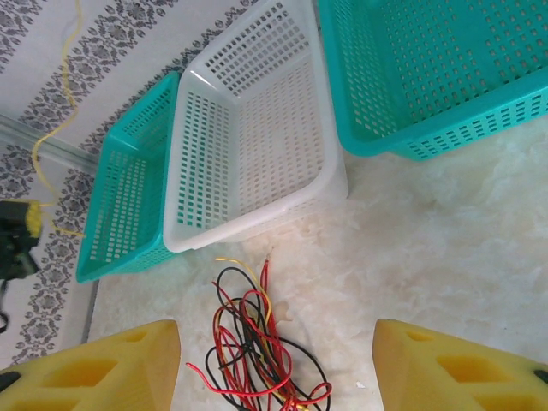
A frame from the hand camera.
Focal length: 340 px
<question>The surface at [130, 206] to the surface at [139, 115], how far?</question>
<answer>191 mm.</answer>
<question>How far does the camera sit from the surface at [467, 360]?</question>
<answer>71 mm.</answer>
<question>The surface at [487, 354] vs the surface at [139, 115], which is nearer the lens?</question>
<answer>The surface at [487, 354].</answer>
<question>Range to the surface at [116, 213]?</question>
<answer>675 mm.</answer>
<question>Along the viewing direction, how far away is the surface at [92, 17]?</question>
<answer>560 mm.</answer>
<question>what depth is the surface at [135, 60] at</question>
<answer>637 mm.</answer>
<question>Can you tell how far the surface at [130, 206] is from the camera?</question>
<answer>702 mm.</answer>
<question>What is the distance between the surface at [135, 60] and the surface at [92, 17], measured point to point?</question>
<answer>96 mm.</answer>
